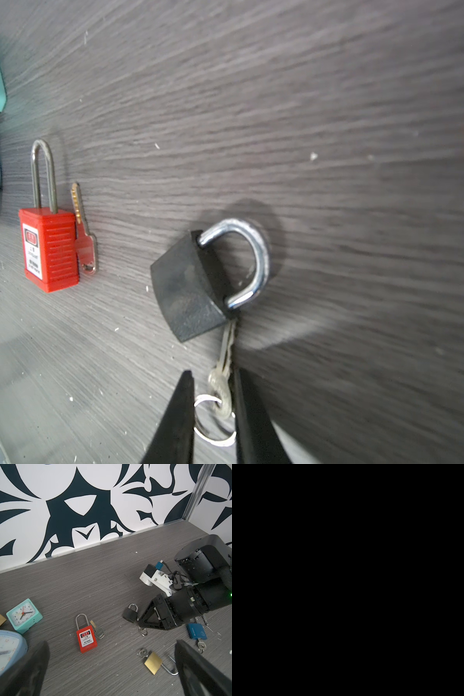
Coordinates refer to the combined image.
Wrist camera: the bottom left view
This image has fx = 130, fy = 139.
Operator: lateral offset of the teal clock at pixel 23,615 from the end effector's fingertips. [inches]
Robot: Left 8.5 inches.
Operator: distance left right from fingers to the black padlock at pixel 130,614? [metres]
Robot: Right 0.057 metres.
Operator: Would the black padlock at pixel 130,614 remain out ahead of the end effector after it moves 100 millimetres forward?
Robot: Yes.
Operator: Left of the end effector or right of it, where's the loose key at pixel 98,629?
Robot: Left.
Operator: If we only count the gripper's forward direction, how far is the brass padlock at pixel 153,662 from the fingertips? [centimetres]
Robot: ~11.3 centimetres.
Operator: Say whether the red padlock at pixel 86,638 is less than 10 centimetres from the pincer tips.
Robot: No.
